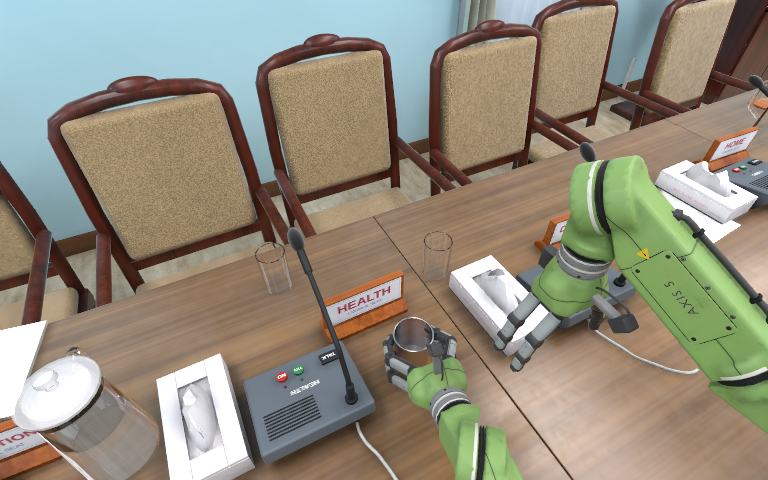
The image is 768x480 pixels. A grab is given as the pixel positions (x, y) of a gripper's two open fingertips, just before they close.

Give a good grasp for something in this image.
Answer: [[255, 276], [294, 264]]

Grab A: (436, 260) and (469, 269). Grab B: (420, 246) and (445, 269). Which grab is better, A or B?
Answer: B

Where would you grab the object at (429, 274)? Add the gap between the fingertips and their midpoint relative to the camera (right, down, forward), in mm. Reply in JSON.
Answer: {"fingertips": [[415, 253], [456, 262]], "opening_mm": 90, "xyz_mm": [113, 39, 898]}

